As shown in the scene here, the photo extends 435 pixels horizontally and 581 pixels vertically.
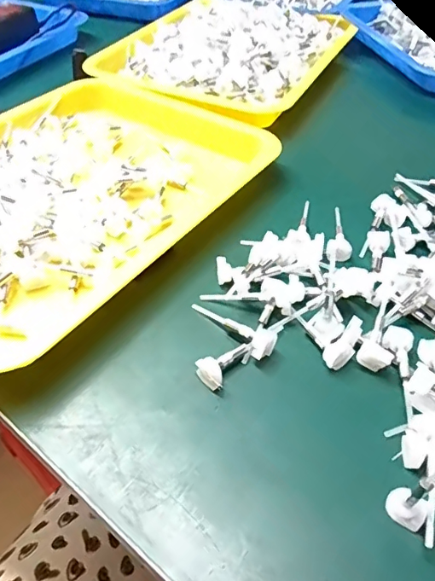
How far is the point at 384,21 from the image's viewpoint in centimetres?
69.0

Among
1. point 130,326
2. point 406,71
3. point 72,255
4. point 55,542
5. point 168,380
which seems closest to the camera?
point 168,380

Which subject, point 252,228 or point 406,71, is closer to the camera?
point 252,228

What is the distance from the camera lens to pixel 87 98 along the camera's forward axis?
20.90 inches

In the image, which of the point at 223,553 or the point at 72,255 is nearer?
the point at 223,553

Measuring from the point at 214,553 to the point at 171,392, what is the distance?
92mm

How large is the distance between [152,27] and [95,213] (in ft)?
1.383

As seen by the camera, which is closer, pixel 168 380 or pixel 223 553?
pixel 223 553

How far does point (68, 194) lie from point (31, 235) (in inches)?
2.20

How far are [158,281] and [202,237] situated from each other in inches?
2.34

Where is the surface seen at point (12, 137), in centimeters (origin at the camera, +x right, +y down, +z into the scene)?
(-19.2, -14.3, 45.1)

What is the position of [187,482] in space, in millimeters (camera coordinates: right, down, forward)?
(-16, 101, 257)

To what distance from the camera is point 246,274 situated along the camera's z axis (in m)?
0.344

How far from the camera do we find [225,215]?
0.414m

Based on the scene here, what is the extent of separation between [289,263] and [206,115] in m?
0.252

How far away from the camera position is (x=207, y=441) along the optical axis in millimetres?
274

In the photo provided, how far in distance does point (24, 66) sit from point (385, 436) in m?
0.656

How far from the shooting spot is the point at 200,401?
29.0 centimetres

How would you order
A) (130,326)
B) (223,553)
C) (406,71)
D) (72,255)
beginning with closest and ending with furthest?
1. (223,553)
2. (130,326)
3. (72,255)
4. (406,71)

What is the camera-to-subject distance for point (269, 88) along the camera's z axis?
0.557 metres

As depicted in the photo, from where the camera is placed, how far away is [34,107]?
50.8 centimetres

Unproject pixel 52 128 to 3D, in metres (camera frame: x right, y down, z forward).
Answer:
(-0.171, -0.168, 0.498)

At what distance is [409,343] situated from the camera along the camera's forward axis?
0.307 metres
